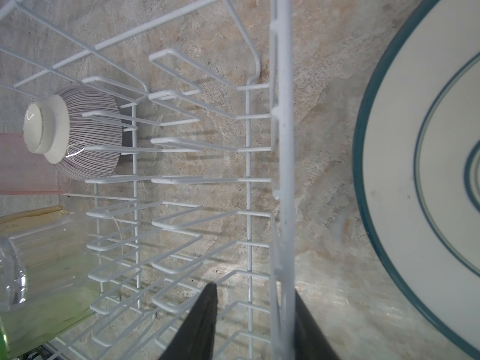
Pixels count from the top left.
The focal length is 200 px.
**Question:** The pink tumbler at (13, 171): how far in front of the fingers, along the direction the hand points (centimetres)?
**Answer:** 16.7 cm or so.

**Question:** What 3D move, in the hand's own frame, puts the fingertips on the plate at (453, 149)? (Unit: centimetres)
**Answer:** Move the gripper 11.7 cm to the right, 5.1 cm up and 4.6 cm forward.

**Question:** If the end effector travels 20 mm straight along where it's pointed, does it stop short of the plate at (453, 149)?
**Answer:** yes

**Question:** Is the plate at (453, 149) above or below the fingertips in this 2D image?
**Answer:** The plate at (453, 149) appears above the fingertips in the 2D image.

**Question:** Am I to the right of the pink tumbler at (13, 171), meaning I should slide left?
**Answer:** yes

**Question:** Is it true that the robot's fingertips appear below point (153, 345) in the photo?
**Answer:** No.

